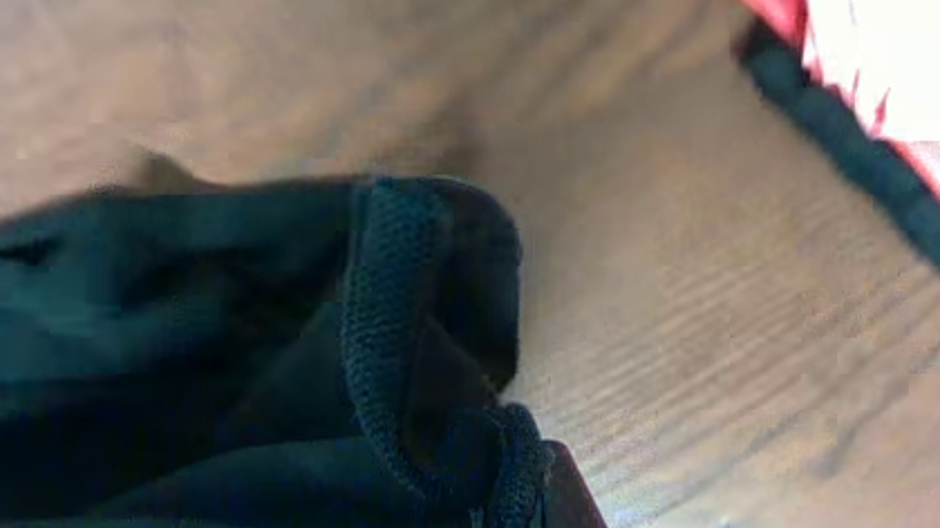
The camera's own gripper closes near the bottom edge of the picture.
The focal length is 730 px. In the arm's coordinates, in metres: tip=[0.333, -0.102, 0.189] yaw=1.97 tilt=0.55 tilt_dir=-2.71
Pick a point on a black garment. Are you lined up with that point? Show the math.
Black garment: pixel (160, 437)
Going straight down, the gripper lands at: (506, 502)
Error right in the image ≈ -0.140 m
Error up in the image ≈ -0.022 m, ignoring height (the point only appears above the landing spot because of the viewpoint)
Image right, in the arm's axes = (cos(yaw), sin(yaw)) = (cos(1.97), sin(1.97)) = (-0.389, 0.921)
Image up, in the arm's axes = (-sin(yaw), cos(yaw)) = (-0.921, -0.389)
Move = error right * image right + error up * image up = -0.140 * (-0.389, 0.921) + (-0.022) * (-0.921, -0.389) = (0.075, -0.120) m
New position = tip + move = (0.333, -0.102) + (0.075, -0.120) = (0.408, -0.222) m
Length of the move = sqrt(0.075^2 + (-0.120)^2) = 0.142 m
Lined up (within 0.02 m)? 0.142 >= 0.02, so no
